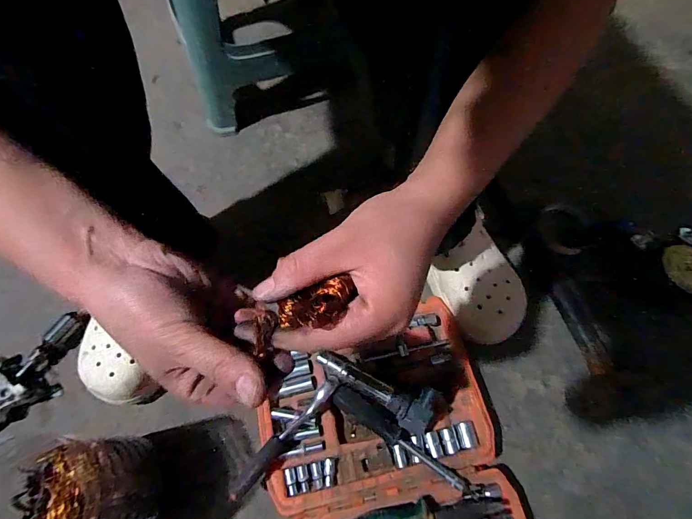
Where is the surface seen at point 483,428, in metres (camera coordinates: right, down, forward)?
(0.152, 0.186, 0.399)

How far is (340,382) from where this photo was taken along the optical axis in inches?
15.94

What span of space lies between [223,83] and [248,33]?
17.2 centimetres

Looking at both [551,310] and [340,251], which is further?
[551,310]

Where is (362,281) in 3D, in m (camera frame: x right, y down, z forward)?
(0.009, 0.012, 0.195)

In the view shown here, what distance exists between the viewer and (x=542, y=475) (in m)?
0.40

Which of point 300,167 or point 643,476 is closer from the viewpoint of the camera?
point 643,476

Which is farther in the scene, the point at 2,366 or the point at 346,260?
the point at 2,366

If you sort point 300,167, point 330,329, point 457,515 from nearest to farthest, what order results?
point 330,329 < point 457,515 < point 300,167

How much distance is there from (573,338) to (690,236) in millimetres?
215

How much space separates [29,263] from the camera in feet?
0.69

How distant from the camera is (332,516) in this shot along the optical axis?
1.198 ft

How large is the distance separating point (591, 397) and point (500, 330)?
13.2 cm

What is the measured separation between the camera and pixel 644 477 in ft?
1.29

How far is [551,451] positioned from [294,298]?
0.39 meters

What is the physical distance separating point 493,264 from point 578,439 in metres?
0.22

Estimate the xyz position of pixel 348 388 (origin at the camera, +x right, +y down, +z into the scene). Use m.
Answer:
(0.003, 0.142, 0.401)

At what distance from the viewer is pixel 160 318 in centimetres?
19.2

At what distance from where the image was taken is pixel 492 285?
43.6 centimetres

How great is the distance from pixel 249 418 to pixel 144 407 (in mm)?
123

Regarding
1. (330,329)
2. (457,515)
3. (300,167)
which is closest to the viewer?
(330,329)

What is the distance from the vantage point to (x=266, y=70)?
21.98 inches

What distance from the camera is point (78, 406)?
0.44 m
